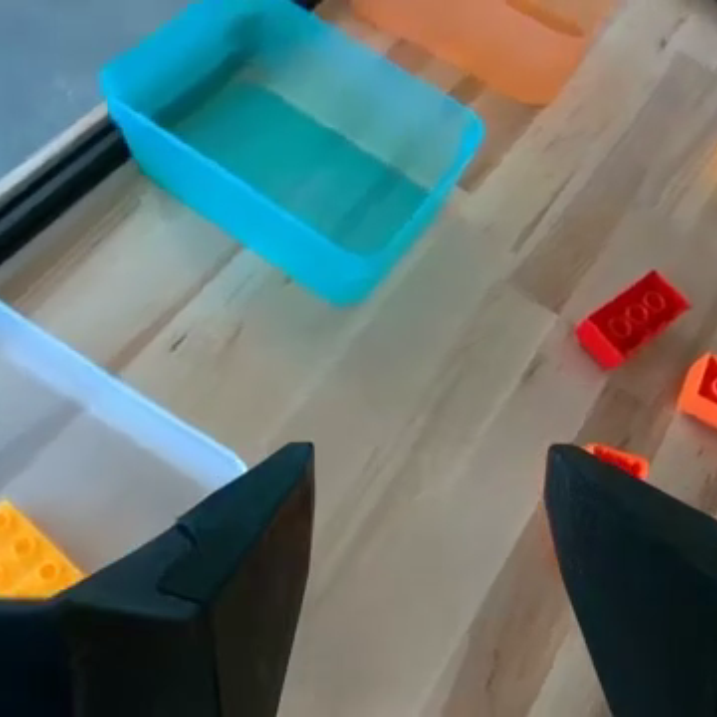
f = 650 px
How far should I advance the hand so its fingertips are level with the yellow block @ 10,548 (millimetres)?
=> Something like 139 millimetres.
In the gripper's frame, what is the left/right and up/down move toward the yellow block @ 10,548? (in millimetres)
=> Move the gripper 173 millimetres to the left and 116 millimetres down.
